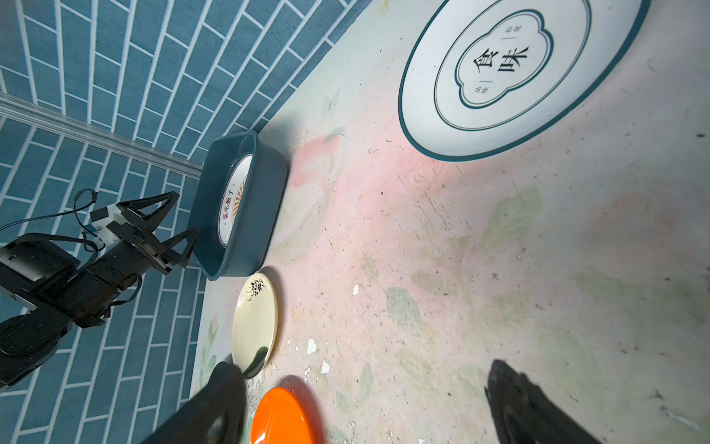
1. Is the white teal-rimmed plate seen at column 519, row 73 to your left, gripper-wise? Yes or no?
No
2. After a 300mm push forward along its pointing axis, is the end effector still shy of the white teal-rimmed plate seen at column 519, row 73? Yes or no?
No
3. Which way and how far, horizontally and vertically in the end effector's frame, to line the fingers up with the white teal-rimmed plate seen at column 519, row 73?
Right by 134mm and up by 105mm
